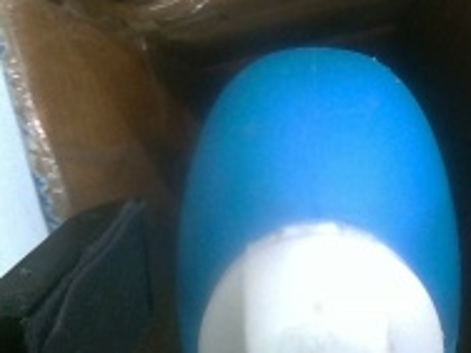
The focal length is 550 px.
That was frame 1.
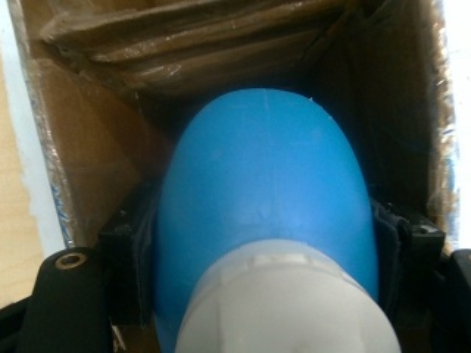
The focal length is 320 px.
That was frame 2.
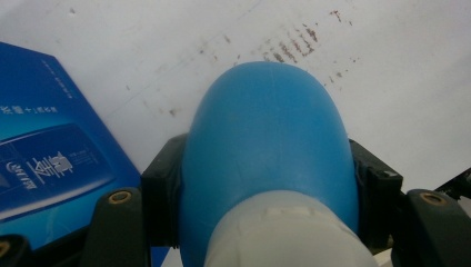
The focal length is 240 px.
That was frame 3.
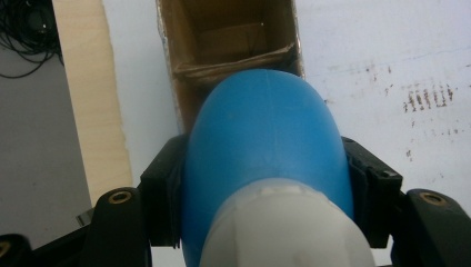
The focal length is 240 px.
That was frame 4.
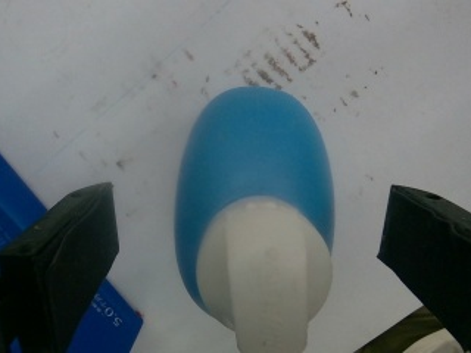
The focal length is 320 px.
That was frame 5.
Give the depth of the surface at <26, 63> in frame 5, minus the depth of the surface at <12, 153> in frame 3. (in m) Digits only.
0.087
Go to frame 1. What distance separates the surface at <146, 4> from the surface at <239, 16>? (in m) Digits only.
0.038
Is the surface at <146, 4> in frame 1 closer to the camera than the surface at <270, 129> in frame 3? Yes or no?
no
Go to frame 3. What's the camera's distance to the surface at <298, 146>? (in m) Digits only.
0.078
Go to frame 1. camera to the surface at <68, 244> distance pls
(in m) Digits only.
0.080
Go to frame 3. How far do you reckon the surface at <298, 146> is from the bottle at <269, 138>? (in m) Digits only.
0.010
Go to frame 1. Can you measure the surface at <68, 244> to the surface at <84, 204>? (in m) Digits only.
0.021
